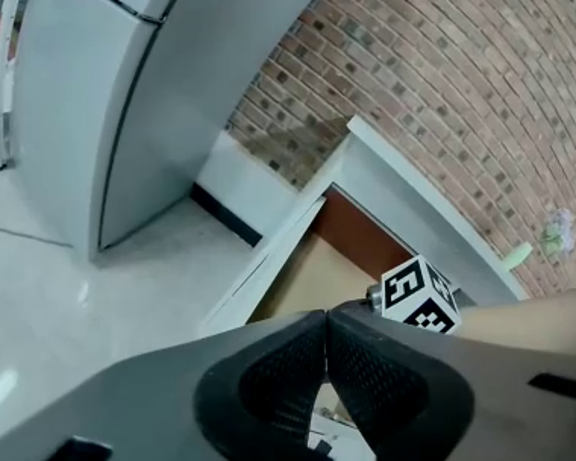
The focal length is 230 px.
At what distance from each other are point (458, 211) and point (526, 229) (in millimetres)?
431

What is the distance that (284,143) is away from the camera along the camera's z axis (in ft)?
2.96

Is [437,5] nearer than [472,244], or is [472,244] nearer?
[472,244]

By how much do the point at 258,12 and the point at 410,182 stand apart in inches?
23.39

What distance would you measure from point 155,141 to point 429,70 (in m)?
0.94

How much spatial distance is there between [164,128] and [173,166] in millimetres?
222

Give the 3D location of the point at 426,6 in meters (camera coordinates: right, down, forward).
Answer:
(0.472, -0.799, 0.488)

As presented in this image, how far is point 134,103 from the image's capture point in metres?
0.39

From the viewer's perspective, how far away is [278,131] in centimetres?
88.4

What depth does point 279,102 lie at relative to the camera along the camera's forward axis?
823 mm

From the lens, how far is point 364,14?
57.1 cm

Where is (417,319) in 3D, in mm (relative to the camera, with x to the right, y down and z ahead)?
(130, 96, 207)

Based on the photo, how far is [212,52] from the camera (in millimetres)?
462

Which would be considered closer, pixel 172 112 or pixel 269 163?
pixel 172 112

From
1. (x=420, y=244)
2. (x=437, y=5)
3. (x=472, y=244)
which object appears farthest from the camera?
(x=437, y=5)

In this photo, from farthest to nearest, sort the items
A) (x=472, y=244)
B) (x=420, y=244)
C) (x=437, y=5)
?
(x=437, y=5), (x=420, y=244), (x=472, y=244)

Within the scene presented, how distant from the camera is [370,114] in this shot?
0.75m

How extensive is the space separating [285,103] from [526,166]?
1089 millimetres

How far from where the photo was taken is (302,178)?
3.147 feet

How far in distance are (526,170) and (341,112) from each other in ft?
2.86

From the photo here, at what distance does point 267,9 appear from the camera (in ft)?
1.51

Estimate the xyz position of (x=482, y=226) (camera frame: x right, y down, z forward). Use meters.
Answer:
(0.897, 0.008, 0.835)
